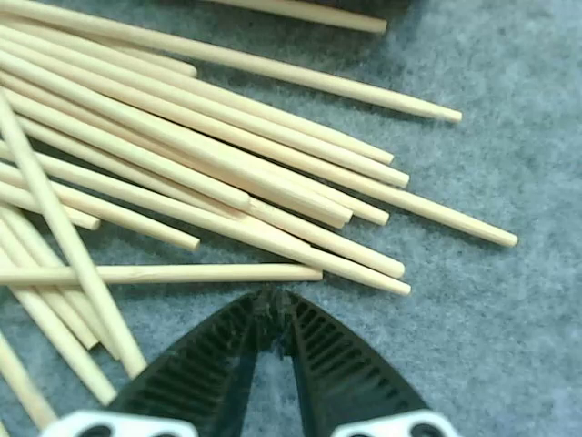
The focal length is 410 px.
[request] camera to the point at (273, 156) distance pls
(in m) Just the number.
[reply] 0.137
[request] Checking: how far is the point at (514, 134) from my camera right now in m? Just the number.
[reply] 0.147
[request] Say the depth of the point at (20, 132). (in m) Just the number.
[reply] 0.127
